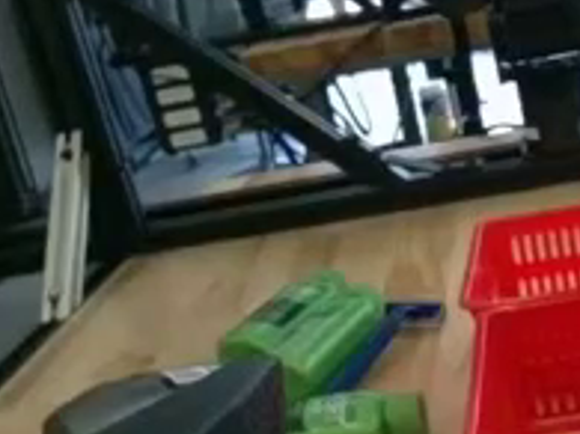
Prompt: What is the distance between the camera and the surface at (141, 325)?
Response: About 684 millimetres.

Prompt: Who's farther from the camera here, the surface at (435, 153) or the surface at (168, 185)?
Response: The surface at (168, 185) is further away.

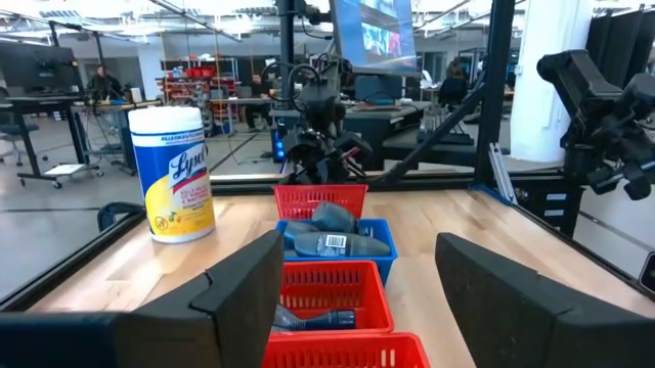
Prompt: What is the distance between the camera and the surface at (513, 250)?
Response: About 481 millimetres.

Prompt: Who's farther from the camera here, the surface at (159, 81) or the surface at (529, 345)?
Response: The surface at (159, 81) is further away.

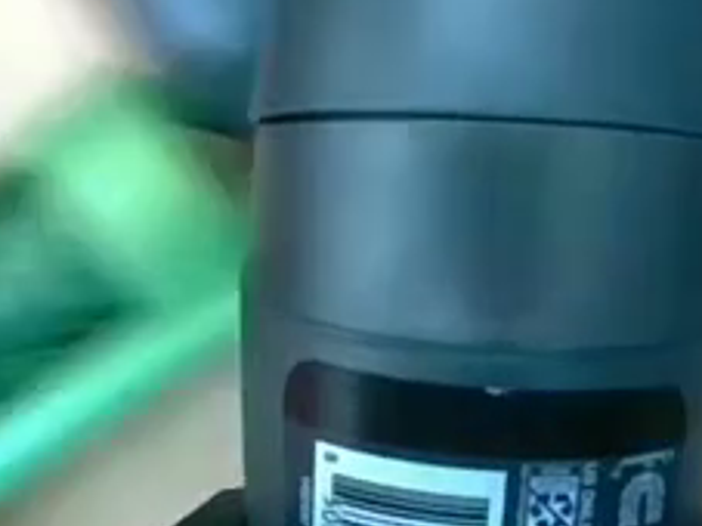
Prompt: What is the distance between the camera and the surface at (511, 280)?
Response: About 73 millimetres.

Prompt: Who's farther from the camera here, the surface at (218, 35) or the surface at (431, 171)?
Response: The surface at (218, 35) is further away.

